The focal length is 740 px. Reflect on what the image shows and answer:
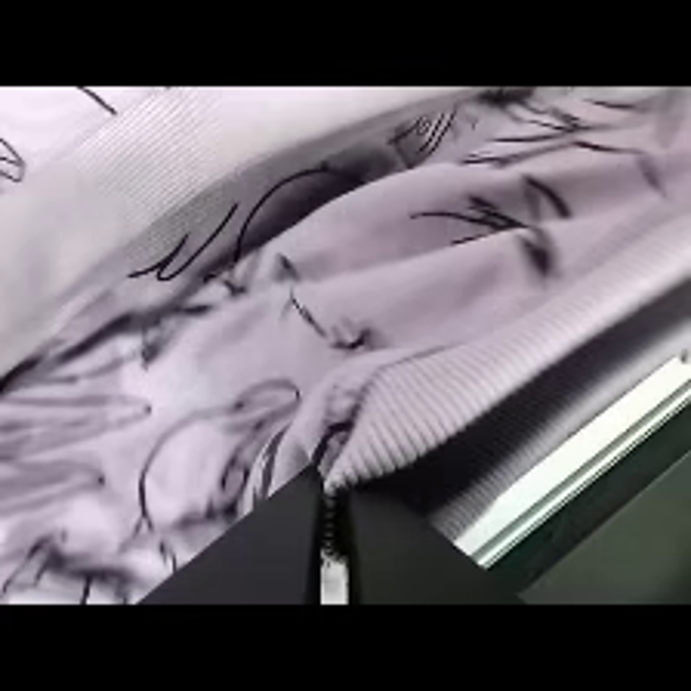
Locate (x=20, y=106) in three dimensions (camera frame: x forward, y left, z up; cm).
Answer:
(30.3, 12.4, 10.3)

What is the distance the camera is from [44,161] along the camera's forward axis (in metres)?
0.311

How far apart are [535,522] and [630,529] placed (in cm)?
6.1

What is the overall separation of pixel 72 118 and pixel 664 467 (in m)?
0.436

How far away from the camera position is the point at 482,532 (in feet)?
1.613

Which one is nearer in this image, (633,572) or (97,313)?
(97,313)

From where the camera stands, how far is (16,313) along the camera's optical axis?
327 millimetres

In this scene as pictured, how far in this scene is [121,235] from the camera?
1.080 ft

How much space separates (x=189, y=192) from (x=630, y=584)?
375 millimetres

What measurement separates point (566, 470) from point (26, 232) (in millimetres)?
375

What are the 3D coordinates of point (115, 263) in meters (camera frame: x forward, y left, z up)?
(0.335, 0.093, 0.043)

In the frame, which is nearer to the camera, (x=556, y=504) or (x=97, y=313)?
(x=97, y=313)

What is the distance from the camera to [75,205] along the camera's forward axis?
1.046ft

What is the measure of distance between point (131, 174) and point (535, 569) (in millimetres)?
350

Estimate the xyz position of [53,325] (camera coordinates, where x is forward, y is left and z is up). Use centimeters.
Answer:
(33.8, 12.2, 1.5)

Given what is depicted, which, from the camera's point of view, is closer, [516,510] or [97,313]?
[97,313]

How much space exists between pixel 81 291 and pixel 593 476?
0.369 m

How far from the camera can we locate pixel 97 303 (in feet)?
1.121

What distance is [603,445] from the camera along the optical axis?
0.520 m

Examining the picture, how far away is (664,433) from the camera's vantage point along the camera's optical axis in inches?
20.94

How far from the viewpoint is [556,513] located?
507 millimetres
